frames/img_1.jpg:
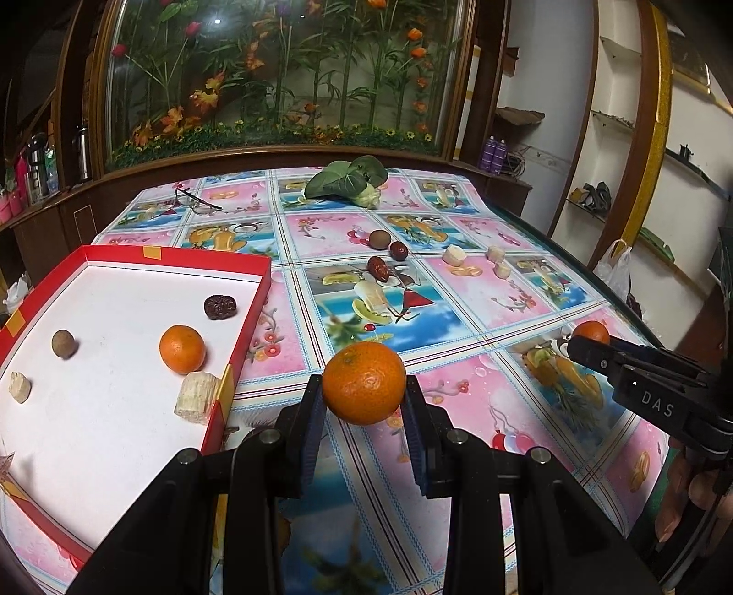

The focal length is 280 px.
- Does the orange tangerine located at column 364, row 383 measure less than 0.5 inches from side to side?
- no
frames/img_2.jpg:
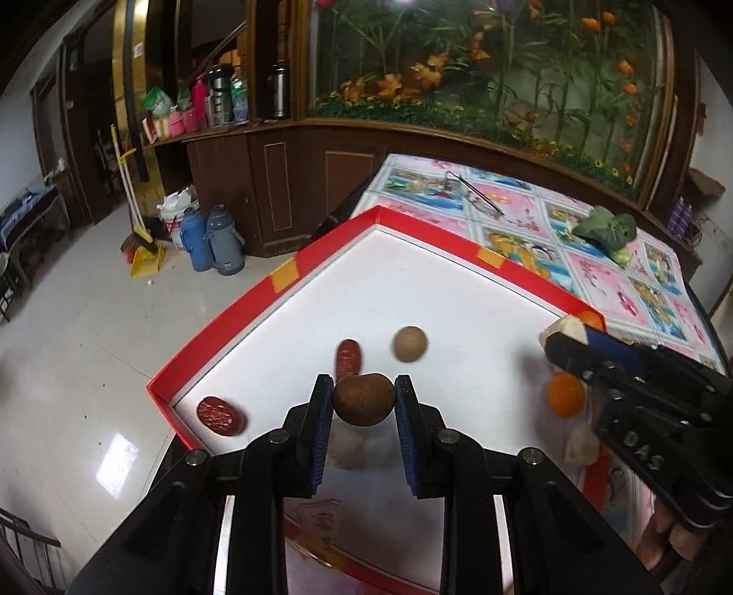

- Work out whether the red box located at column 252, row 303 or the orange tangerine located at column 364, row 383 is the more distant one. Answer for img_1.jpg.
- It's the red box.
